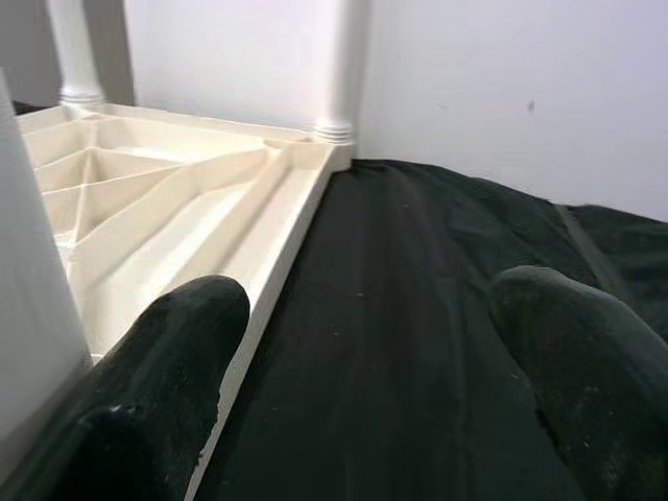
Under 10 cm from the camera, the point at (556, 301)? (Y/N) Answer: Y
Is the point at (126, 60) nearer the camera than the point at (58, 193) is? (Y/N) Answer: N
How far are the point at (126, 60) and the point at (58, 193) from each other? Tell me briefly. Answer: Best guess: 30.5 cm.
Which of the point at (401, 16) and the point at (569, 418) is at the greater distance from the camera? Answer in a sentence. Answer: I think the point at (401, 16).
